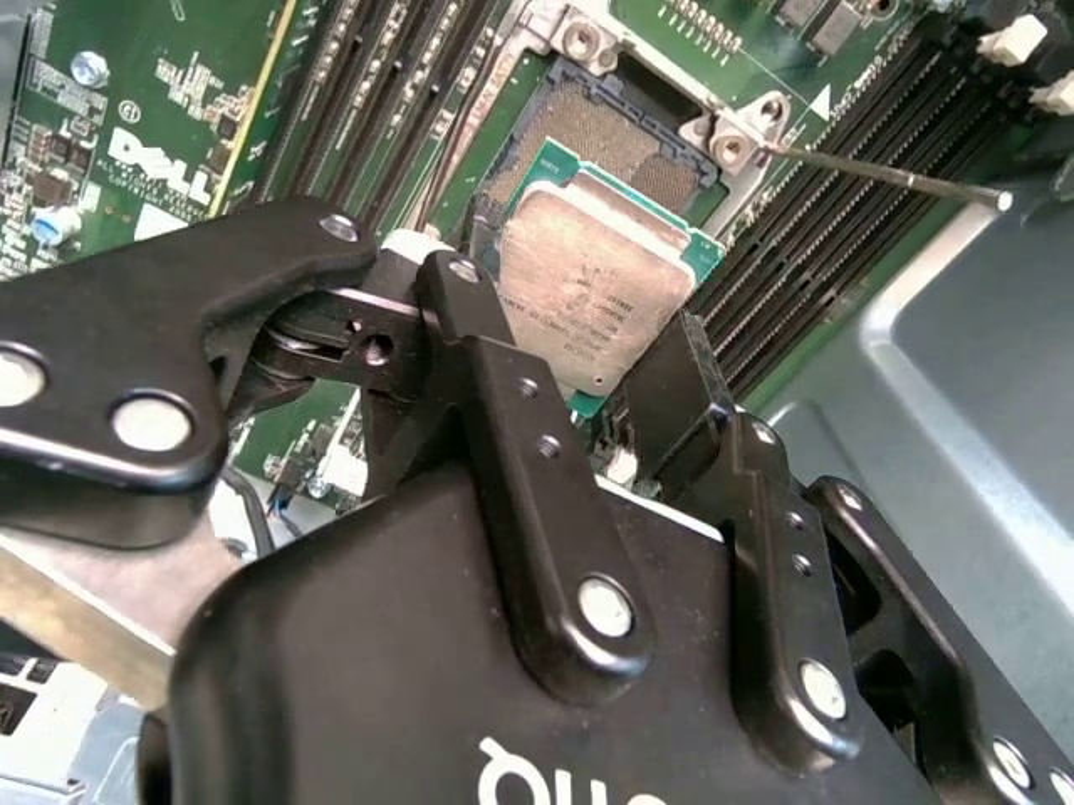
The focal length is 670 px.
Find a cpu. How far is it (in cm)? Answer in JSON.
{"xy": [603, 270], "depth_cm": 14.7}
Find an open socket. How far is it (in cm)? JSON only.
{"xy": [608, 136], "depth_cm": 17.1}
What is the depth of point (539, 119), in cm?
16.9
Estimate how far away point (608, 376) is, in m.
0.164
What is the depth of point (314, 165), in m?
0.174
